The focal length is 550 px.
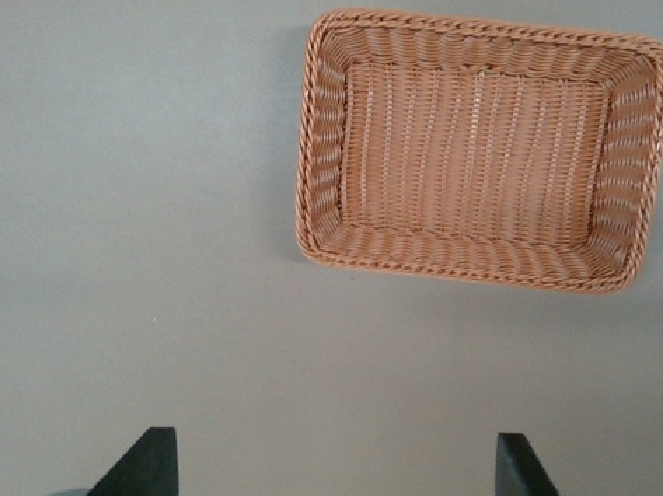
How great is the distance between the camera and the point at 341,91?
1.862ft

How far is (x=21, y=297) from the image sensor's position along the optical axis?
2.160 ft

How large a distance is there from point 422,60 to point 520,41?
0.099 m

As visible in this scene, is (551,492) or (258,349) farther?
(258,349)

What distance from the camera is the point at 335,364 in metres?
0.630

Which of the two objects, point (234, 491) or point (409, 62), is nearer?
point (409, 62)

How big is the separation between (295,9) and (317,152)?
15.6 centimetres

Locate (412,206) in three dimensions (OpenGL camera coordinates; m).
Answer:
(0.089, 0.045, -0.590)

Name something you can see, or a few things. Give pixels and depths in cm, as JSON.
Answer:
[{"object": "basket", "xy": [317, 126], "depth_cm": 53.9}]

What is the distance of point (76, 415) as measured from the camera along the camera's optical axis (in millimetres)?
677

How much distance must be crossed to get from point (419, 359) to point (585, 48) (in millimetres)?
366

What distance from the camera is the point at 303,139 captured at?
530 mm

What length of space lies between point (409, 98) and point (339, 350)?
291 mm

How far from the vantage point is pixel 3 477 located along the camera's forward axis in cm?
70.3

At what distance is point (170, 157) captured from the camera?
2.003 ft

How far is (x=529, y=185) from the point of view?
0.571m

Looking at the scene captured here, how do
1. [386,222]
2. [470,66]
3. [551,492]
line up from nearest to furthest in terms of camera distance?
[551,492], [470,66], [386,222]

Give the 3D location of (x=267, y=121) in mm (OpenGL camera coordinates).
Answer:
(-68, 136, -592)
